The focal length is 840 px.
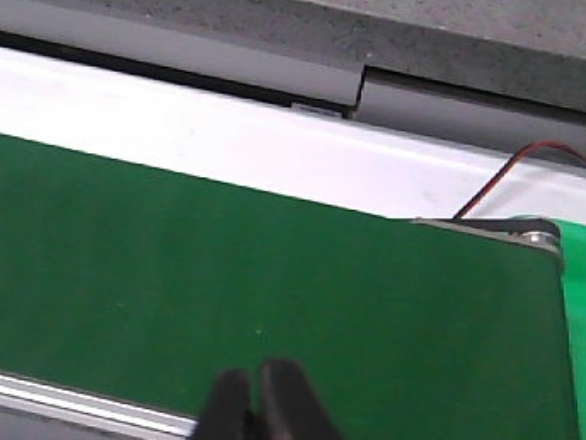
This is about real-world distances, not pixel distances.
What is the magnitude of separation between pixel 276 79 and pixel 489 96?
0.154m

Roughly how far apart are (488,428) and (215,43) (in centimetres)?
36.1

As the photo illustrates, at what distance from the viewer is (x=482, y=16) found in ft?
1.913

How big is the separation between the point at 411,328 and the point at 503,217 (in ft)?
0.672

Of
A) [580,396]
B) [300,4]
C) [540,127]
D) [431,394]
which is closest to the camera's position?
[431,394]

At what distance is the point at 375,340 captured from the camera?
38.1 centimetres

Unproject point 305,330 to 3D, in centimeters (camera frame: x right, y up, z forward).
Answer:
(0.6, -5.0, 38.1)

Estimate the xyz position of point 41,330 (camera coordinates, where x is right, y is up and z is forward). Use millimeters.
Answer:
(-108, -47, 357)

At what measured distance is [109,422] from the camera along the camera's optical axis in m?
0.342

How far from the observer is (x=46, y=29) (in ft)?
2.044

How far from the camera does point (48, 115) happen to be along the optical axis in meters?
0.582

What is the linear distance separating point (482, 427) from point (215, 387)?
27.5 centimetres

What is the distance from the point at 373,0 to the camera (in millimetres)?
578

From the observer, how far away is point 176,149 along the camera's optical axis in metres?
0.575

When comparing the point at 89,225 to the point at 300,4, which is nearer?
the point at 89,225

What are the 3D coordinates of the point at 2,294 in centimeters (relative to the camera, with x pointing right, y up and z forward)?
(-12.9, -3.3, 36.8)

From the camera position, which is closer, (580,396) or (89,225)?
(89,225)

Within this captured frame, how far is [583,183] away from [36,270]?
39.9 cm

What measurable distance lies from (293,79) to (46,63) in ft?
0.617

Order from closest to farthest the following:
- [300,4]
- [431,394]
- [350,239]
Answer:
1. [431,394]
2. [350,239]
3. [300,4]

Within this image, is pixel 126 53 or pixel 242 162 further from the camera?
pixel 126 53

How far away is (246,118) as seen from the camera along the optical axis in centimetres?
61.2

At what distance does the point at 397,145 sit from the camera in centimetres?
61.3
